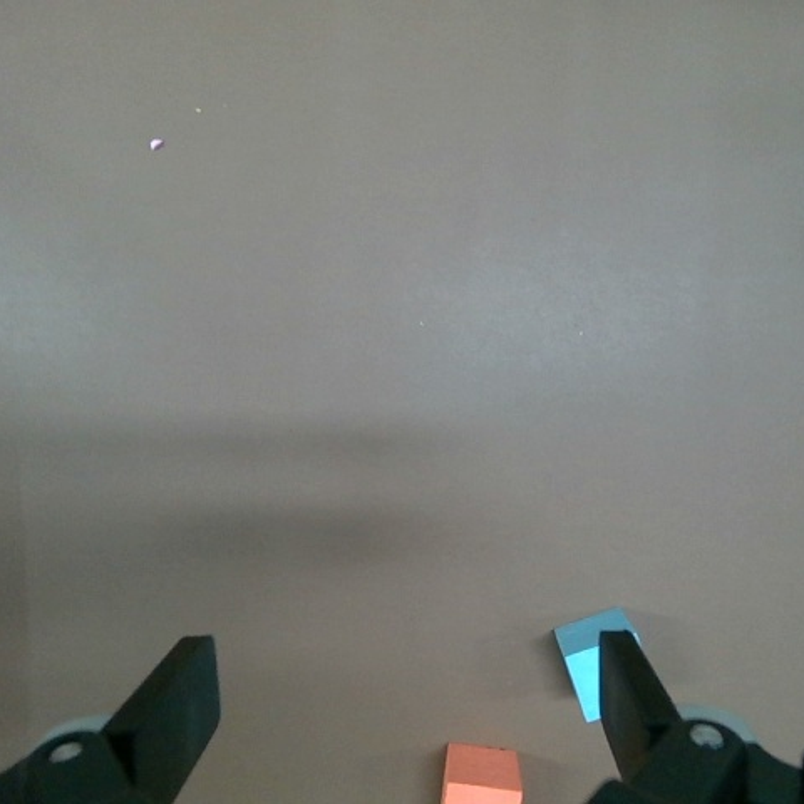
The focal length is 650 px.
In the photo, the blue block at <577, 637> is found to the right of the gripper.
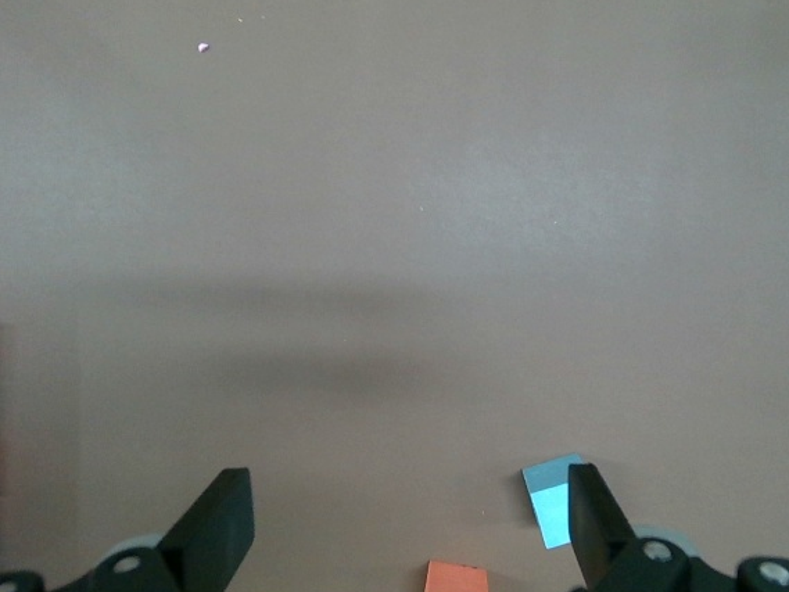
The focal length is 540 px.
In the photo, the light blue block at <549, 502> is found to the right of the gripper.
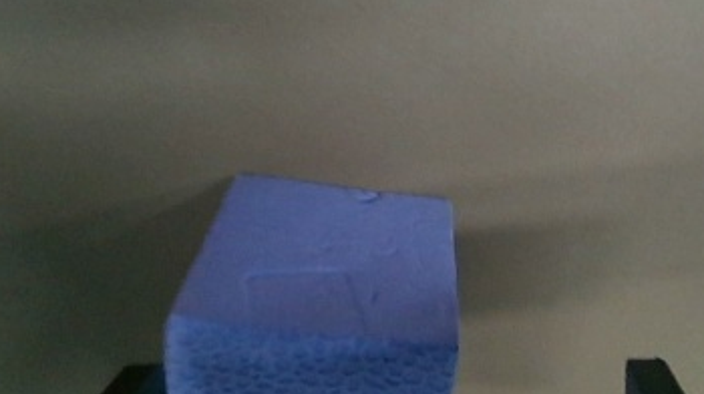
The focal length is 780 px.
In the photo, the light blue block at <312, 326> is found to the left of the gripper.
